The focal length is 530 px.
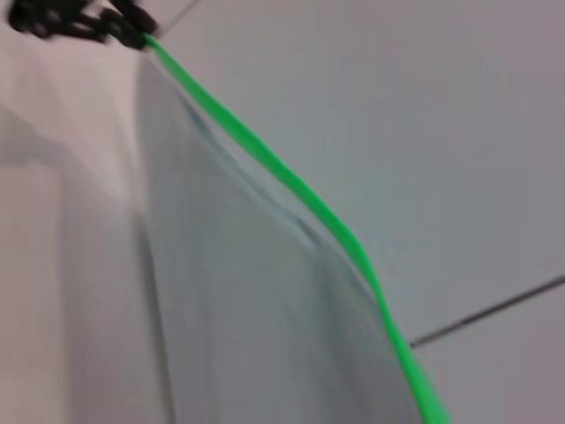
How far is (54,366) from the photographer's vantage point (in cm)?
31.2

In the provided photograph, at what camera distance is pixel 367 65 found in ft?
1.51

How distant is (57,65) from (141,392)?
0.892 feet

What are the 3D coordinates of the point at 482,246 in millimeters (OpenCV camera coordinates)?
(141, 24, 392)

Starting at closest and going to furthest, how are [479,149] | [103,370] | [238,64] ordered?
1. [103,370]
2. [479,149]
3. [238,64]

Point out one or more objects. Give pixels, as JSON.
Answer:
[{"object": "bag", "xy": [248, 309]}, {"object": "zipper", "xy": [291, 189]}]

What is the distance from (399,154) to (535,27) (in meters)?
0.13

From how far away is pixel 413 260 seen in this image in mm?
419

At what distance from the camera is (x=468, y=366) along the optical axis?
390mm

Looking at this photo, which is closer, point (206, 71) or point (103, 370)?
point (103, 370)

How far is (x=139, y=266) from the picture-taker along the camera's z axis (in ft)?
1.32

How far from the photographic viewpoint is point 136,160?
464 mm

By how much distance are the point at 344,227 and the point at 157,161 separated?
16.9 centimetres

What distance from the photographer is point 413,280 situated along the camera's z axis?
418 mm

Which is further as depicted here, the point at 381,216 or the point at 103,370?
the point at 381,216

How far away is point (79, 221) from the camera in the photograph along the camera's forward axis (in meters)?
0.38

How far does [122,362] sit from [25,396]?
2.68 inches

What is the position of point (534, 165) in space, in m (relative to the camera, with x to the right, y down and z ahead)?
(0.172, -0.033, 0.378)
